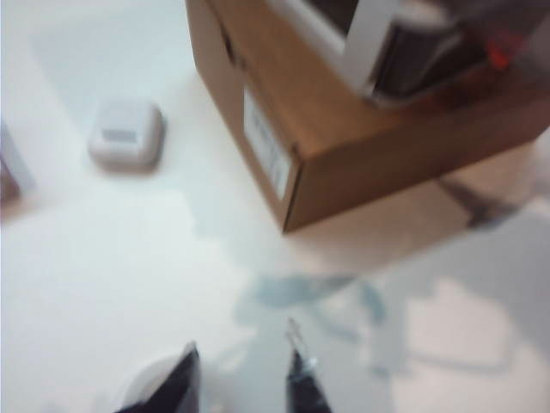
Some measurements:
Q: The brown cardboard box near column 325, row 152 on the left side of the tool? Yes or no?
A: No.
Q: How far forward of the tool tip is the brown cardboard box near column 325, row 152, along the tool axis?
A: 11.8cm.
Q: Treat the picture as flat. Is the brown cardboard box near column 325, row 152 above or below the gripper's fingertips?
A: Above.
